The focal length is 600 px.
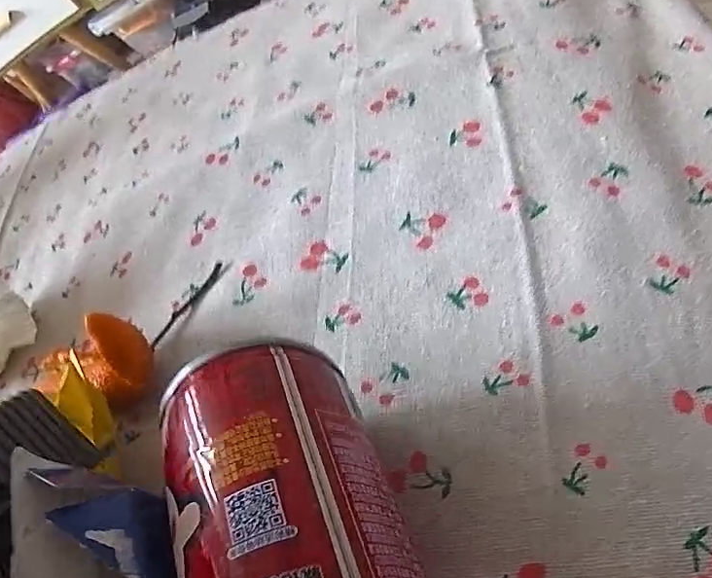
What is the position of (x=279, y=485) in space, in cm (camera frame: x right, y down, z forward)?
(-1.4, 3.7, 10.8)

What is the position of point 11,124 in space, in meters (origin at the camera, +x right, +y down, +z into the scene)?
(-0.842, -0.486, 1.324)

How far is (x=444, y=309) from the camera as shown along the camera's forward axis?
174 mm

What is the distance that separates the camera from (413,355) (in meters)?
0.170

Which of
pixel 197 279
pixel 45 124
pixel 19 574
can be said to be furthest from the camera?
pixel 45 124

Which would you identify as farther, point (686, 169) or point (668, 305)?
point (686, 169)

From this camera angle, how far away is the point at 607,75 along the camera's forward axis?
20.3cm

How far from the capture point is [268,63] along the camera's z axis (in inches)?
11.61

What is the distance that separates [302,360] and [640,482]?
8.5cm

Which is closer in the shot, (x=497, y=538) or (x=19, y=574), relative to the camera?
(x=19, y=574)

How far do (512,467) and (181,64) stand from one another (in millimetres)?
307

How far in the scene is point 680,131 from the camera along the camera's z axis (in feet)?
0.594

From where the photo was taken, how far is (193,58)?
338 millimetres

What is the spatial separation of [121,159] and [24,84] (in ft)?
3.950

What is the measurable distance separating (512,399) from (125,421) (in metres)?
0.138

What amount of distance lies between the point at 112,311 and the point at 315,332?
0.106 metres

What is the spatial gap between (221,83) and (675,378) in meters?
0.261

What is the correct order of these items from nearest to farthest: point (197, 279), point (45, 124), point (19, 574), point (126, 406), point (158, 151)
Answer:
1. point (19, 574)
2. point (126, 406)
3. point (197, 279)
4. point (158, 151)
5. point (45, 124)

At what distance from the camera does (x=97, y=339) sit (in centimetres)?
19.0

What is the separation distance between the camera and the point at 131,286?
247 mm

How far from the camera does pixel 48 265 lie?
29.4 centimetres

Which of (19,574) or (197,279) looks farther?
(197,279)

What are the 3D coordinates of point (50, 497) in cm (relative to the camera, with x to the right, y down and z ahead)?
(-6.8, 4.3, 11.5)
